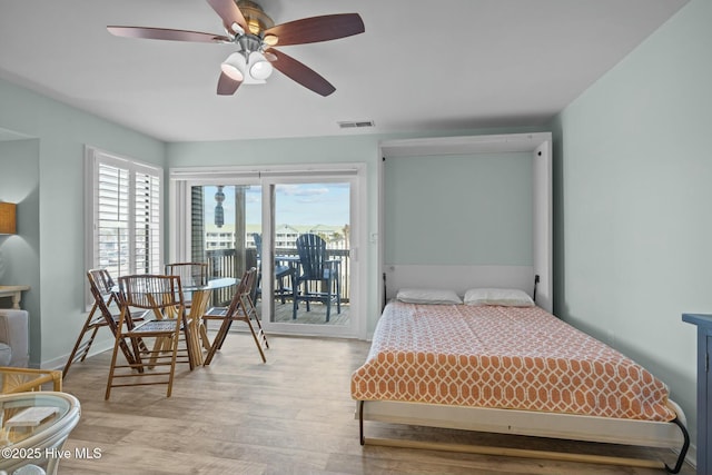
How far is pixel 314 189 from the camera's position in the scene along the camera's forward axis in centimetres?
432

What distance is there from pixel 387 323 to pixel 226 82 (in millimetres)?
2078

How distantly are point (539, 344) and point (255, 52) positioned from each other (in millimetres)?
2419

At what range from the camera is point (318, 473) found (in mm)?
1779

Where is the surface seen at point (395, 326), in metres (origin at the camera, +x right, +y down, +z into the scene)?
(0.31, 0.69, 2.69)

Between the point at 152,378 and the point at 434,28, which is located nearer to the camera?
the point at 434,28

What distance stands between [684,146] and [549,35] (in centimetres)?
97

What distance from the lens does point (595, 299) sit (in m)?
2.78

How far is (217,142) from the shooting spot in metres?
4.46

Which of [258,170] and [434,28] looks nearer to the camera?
[434,28]

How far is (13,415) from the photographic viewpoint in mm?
1087

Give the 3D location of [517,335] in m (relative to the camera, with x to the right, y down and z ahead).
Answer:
(1.14, 0.69, 2.45)

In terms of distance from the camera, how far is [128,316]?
117 inches

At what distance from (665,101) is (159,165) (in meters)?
4.94

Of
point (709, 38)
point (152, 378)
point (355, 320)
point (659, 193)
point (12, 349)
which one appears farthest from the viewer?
point (355, 320)

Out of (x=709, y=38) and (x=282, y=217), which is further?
(x=282, y=217)

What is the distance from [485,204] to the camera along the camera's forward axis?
3883 mm

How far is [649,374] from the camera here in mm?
1852

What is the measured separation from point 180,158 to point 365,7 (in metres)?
3.53

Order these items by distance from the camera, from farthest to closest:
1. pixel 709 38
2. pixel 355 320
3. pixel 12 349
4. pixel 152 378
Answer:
pixel 355 320 > pixel 152 378 > pixel 12 349 > pixel 709 38

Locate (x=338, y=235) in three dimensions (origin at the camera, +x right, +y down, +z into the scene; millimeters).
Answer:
(-211, -27, 4262)

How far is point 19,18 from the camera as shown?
6.35 ft

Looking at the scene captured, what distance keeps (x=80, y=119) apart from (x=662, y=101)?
15.3 feet
